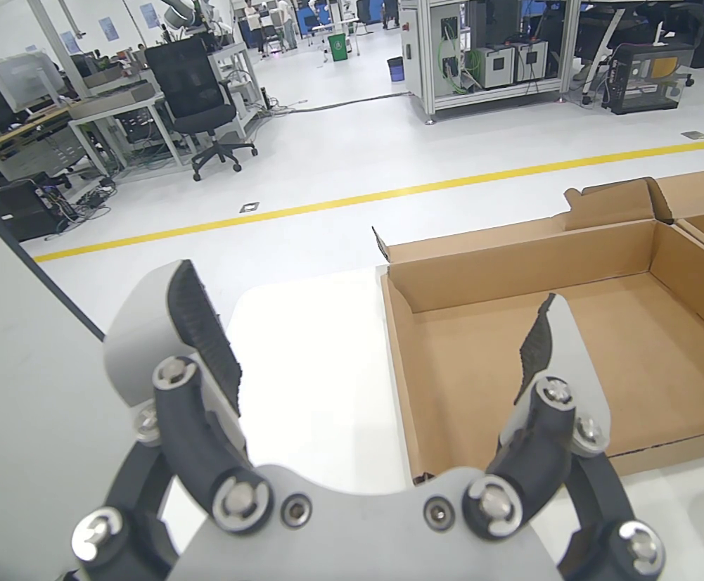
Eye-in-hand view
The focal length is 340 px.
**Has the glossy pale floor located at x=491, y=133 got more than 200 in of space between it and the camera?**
Nope

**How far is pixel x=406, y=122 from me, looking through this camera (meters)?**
2.91 m

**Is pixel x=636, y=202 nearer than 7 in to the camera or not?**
Nope

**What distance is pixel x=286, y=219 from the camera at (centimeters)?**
210 cm

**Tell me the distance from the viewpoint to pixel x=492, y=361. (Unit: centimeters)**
33 cm

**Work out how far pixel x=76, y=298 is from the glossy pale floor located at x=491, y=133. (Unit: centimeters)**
295 cm

